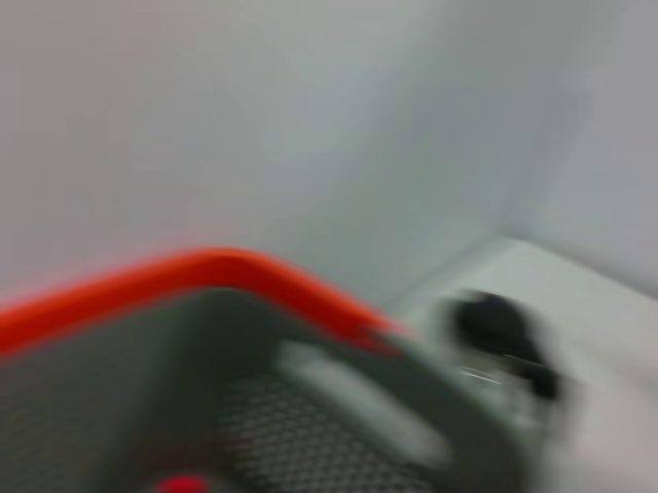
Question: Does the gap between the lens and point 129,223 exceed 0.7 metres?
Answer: no

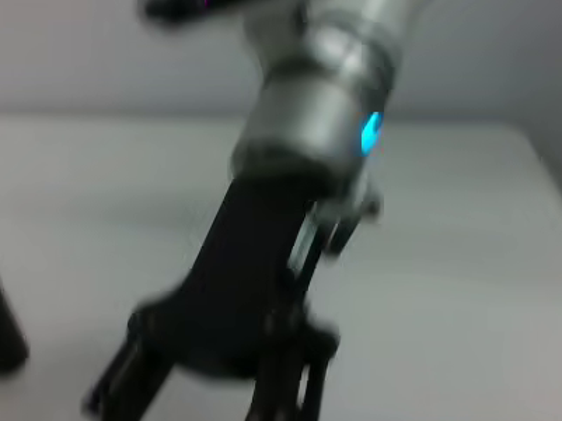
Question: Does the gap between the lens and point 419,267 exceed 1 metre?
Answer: no

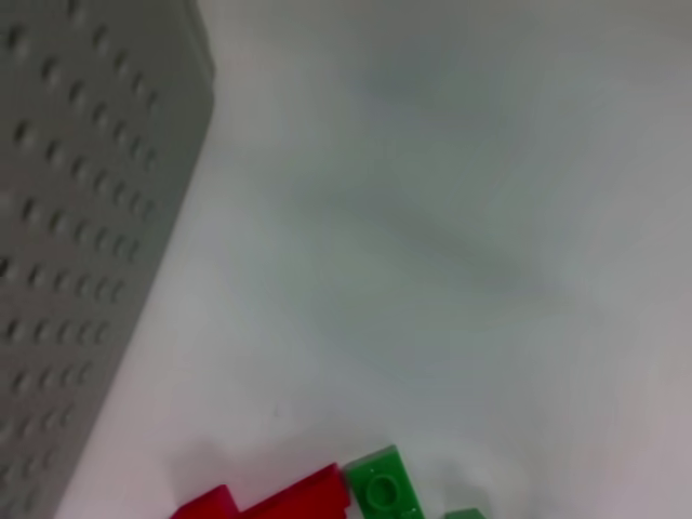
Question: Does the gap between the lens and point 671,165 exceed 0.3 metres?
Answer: no

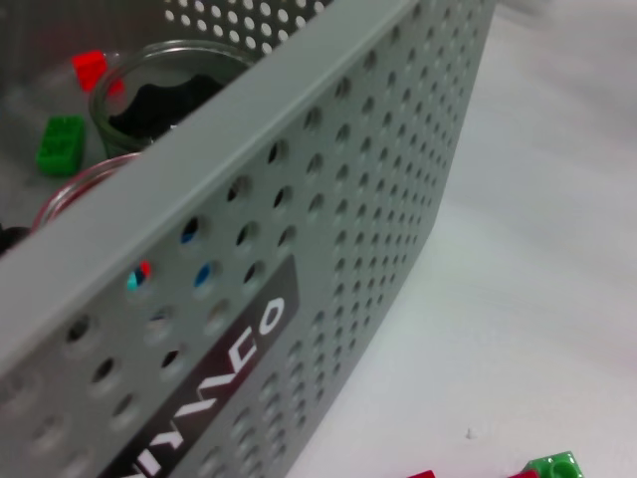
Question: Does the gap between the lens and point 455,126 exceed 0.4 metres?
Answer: no

